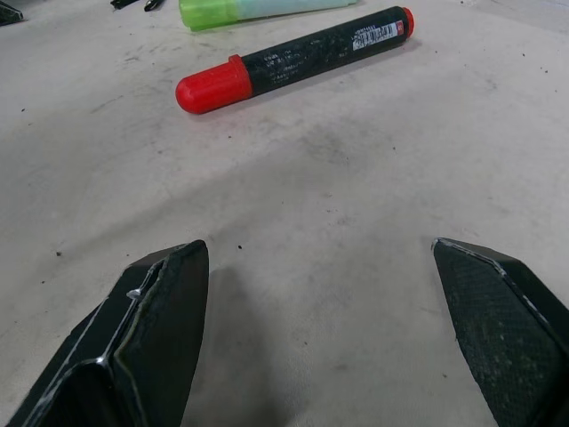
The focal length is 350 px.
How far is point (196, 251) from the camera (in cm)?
9.1
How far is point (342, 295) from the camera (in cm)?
9.8
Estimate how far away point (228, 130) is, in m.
0.154
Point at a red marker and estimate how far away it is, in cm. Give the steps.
Pixel: (293, 59)
Endpoints: (289, 41), (302, 80)
Size in pixels = sqrt((302 - 289)^2 + (80 - 41)^2) = 41 px
Actual size ≈ 1.9 cm
Distance = focal length * actual size / size in pixels = 350 * 1.9 / 41 = 16.2 cm
